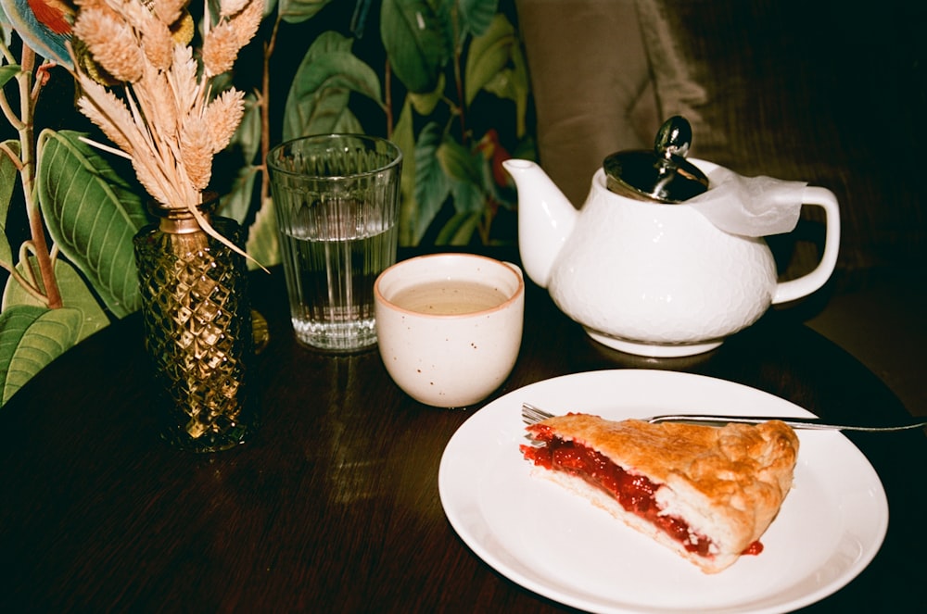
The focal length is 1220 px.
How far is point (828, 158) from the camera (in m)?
0.96
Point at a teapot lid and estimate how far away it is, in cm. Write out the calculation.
Location: (658, 168)
Edges: (607, 184), (685, 158)
Span in the image = sqrt((685 - 607)^2 + (184 - 158)^2) = 82 px
Physical span: about 4.9 cm
Depth = focal length * physical span / span in the image = 1220 * 4.9 / 82 = 72.9 cm
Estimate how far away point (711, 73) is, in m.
0.96
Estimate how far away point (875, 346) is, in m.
0.91
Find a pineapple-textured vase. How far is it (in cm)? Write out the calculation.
Location: (196, 329)
Edges: (182, 208), (213, 451)
Span in the image = sqrt((213 - 182)^2 + (451 - 208)^2) = 245 px
Physical span: about 13.1 cm
Depth = focal length * physical span / span in the image = 1220 * 13.1 / 245 = 65.2 cm
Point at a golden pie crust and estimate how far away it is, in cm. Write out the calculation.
Location: (691, 475)
Edges: (529, 432), (783, 497)
Span in the image = sqrt((783 - 529)^2 + (497 - 432)^2) = 262 px
Physical span: about 13.3 cm
Depth = focal length * physical span / span in the image = 1220 * 13.3 / 262 = 61.9 cm
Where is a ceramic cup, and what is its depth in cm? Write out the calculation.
Location: (450, 326)
Edges: (427, 404), (470, 254)
Span in the image = sqrt((470 - 427)^2 + (404 - 254)^2) = 156 px
Physical span: about 8.8 cm
Depth = focal length * physical span / span in the image = 1220 * 8.8 / 156 = 68.8 cm
